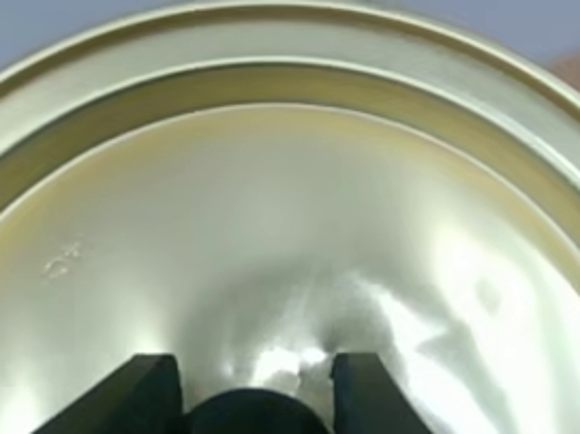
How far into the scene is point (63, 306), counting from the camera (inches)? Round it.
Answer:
6 inches.
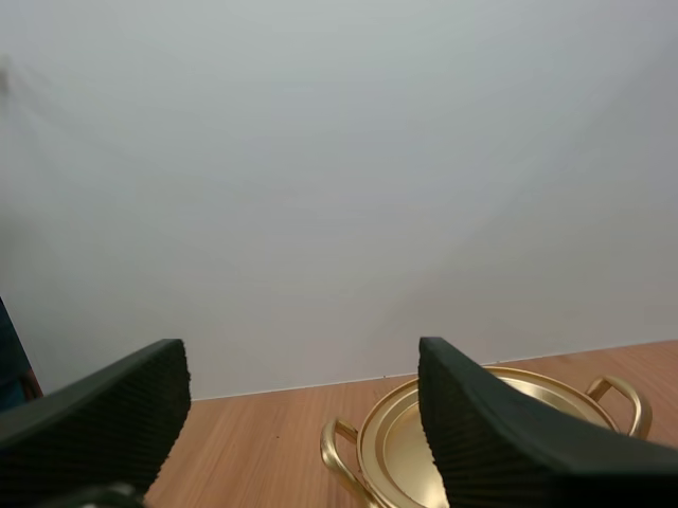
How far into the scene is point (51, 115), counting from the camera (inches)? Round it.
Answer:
17 inches.
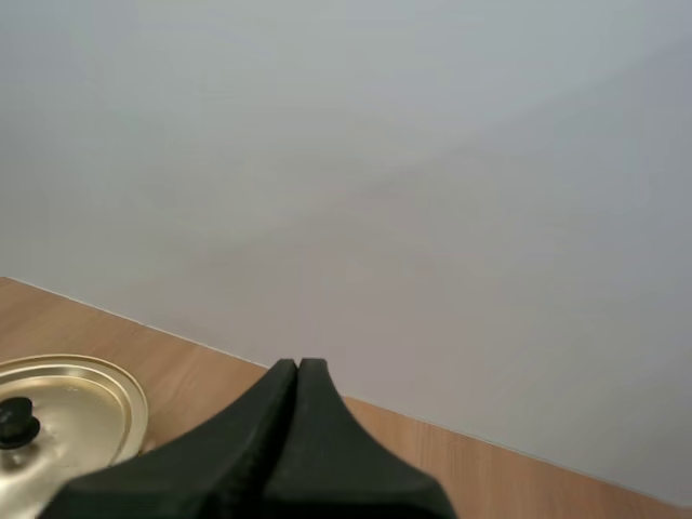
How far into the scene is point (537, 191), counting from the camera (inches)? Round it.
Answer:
13 inches.
